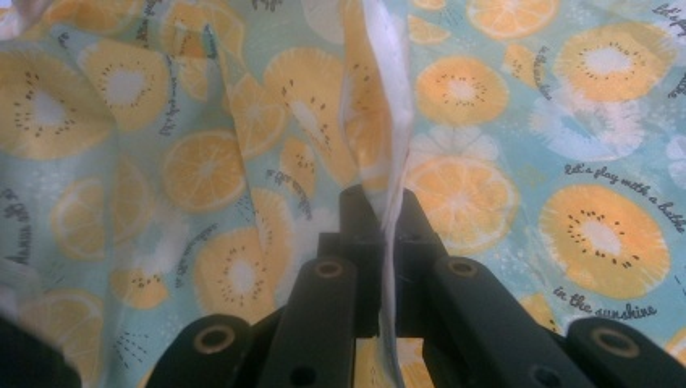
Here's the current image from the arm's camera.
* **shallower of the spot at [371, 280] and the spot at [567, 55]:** The spot at [371, 280]
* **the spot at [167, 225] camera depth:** 180 millimeters
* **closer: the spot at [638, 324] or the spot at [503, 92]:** The spot at [638, 324]
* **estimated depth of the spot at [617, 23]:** 185 millimeters
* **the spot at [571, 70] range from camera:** 177 millimeters
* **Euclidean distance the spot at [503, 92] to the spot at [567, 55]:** 40 millimeters
